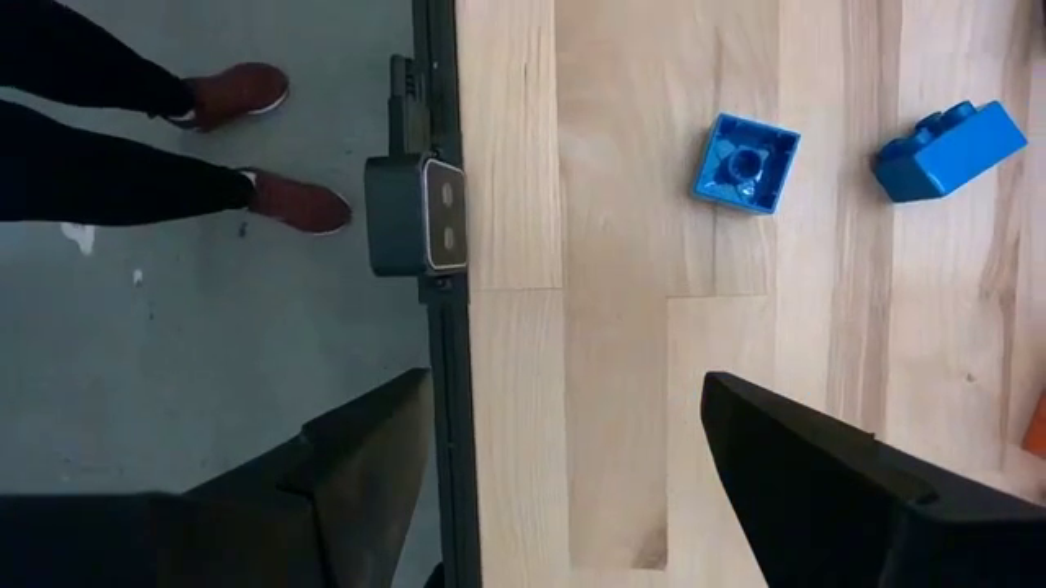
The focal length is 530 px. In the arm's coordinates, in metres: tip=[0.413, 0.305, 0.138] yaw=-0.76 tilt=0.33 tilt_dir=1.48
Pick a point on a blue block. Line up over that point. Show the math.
Blue block: at (747, 164)
Spot straight below the gripper: (615, 308)
Gap right in the picture ≈ 0.052 m
Gap up in the picture ≈ 0.062 m
Picture right, in the arm's axes = (cos(yaw), sin(yaw)) = (cos(-0.76), sin(-0.76)) = (0.725, -0.689)
Picture up, in the arm's axes = (-sin(yaw), cos(yaw)) = (0.689, 0.725)
Move = gap right × picture right + gap up × picture up = 0.052 × (0.725, -0.689) + 0.062 × (0.689, 0.725) = (0.080, 0.009) m
Goal = tip + move = (0.413, 0.305) + (0.080, 0.009) = (0.493, 0.314) m
Length of the move = √(0.080² + 0.009²) = 0.081 m
Lined up already (within 0.02 m)? 0.081 ≥ 0.02, so no
